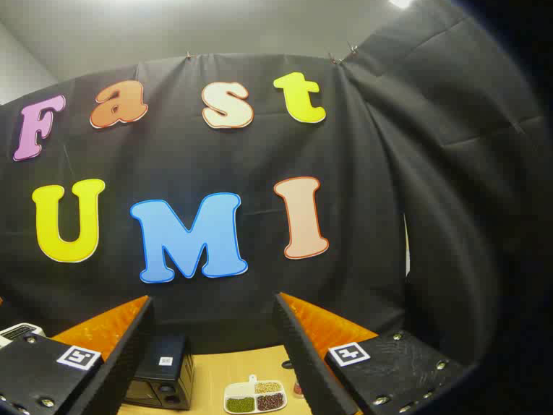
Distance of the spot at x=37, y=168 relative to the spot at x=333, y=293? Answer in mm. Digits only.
1225
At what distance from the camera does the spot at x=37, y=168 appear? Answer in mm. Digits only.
491
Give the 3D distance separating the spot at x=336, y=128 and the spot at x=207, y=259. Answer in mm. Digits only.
720
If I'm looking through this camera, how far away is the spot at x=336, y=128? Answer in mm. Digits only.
848
